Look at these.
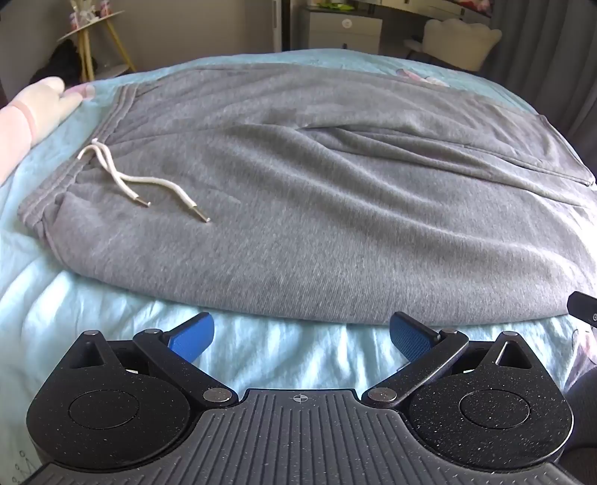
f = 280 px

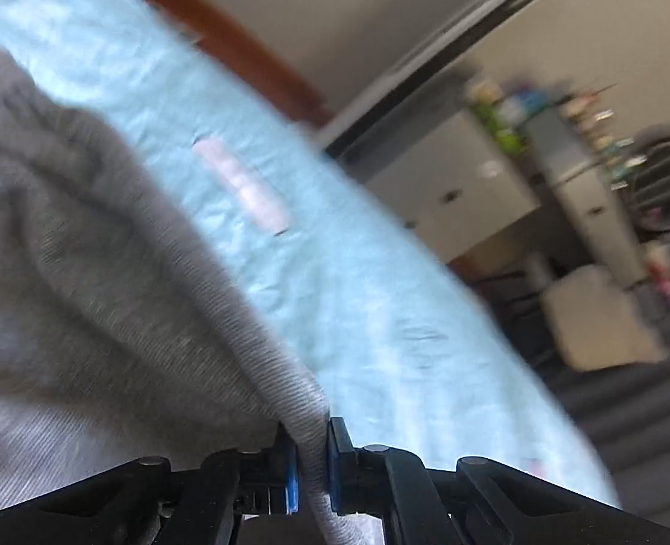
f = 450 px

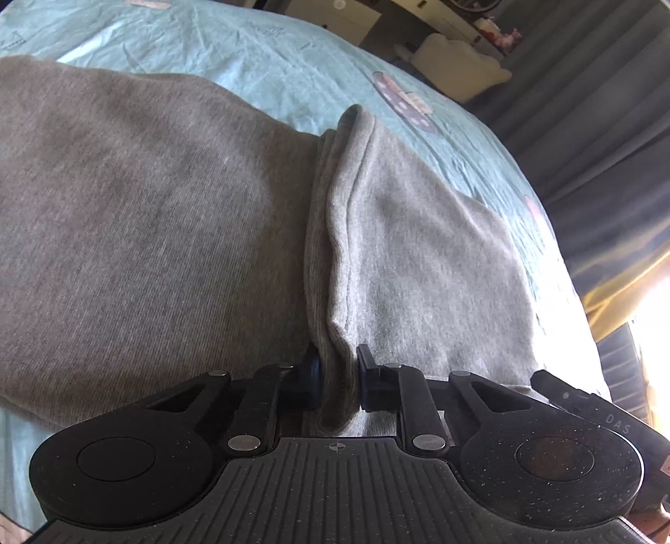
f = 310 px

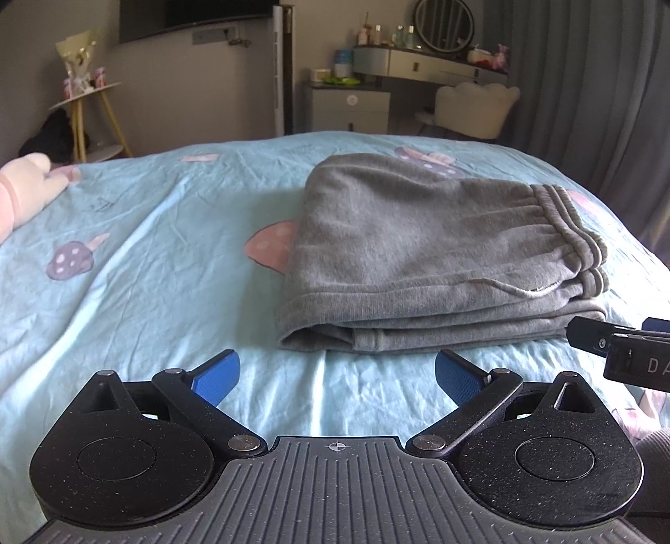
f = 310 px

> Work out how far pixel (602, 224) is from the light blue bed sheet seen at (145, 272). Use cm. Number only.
73.4
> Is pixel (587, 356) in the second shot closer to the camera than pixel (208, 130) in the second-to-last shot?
nope
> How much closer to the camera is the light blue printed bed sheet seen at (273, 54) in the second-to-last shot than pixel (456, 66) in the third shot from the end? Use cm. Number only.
103.9
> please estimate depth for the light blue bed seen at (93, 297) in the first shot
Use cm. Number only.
19.3
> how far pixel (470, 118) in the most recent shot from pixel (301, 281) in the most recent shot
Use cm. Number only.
143.7
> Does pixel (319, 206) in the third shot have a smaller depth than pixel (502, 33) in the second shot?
yep
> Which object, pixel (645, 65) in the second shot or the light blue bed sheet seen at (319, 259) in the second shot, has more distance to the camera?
pixel (645, 65) in the second shot
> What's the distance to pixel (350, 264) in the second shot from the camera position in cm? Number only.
33.2
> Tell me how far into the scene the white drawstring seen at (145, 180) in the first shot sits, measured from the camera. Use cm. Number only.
26.2
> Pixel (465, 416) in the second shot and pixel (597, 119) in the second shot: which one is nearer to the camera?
pixel (465, 416) in the second shot
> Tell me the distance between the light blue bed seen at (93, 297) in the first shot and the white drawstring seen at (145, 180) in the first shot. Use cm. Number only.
13.6
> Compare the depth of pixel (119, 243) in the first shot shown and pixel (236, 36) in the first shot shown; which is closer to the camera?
pixel (119, 243) in the first shot shown
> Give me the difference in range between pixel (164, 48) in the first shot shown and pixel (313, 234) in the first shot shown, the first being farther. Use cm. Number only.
110.7
